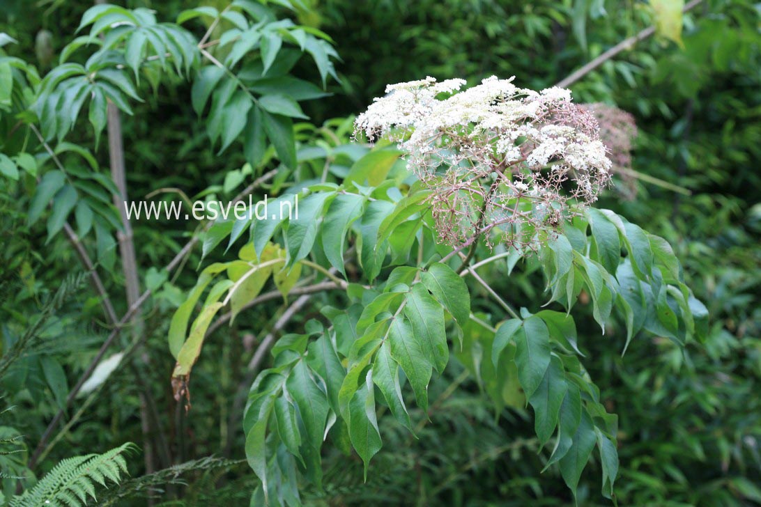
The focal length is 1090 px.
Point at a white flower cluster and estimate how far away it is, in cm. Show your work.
Position in the image: (491, 149)
Edges: (357, 117), (608, 179)
Span in the image = sqrt((608 - 357)^2 + (179 - 117)^2) = 259 px
Real span ≈ 22.8 cm
Depth = focal length * real span / span in the image = 1090 * 22.8 / 259 = 96.0 cm
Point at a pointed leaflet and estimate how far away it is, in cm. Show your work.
Position in the image: (309, 415)
Edges: (302, 359), (319, 487)
Span in the image = sqrt((319 - 302)^2 + (487 - 359)^2) = 129 px
Real span ≈ 11.9 cm
Depth = focal length * real span / span in the image = 1090 * 11.9 / 129 = 100.6 cm
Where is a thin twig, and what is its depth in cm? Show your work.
Position in the image: (125, 319)
Edges: (27, 465), (274, 170)
Span in the image = sqrt((274 - 27)^2 + (465 - 170)^2) = 385 px
Real span ≈ 46.9 cm
Depth = focal length * real span / span in the image = 1090 * 46.9 / 385 = 132.8 cm
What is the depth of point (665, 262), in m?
1.014
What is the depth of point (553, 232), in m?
0.936
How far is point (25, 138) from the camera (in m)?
1.255
